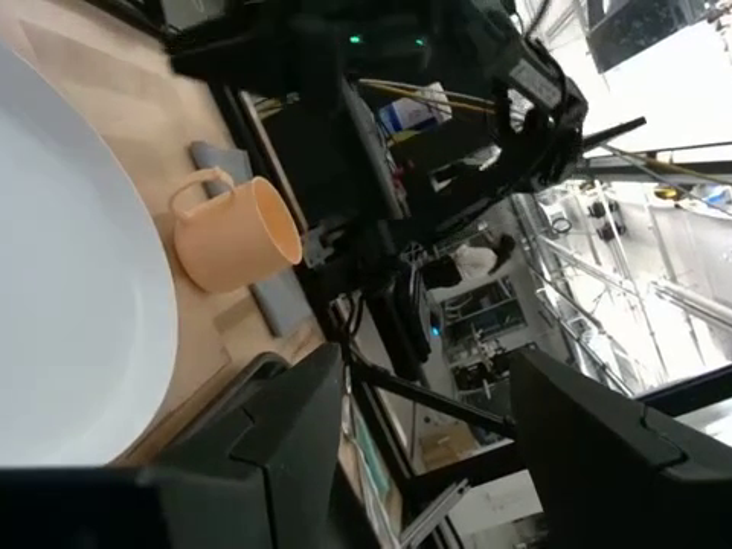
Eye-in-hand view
The gap between the jaw tips and the white plate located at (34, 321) is about 256 millimeters.
In the pointing direction, the distance still to close between the jaws and the cup is 314 millimeters.
To line up with the cup, the gripper must shift left.
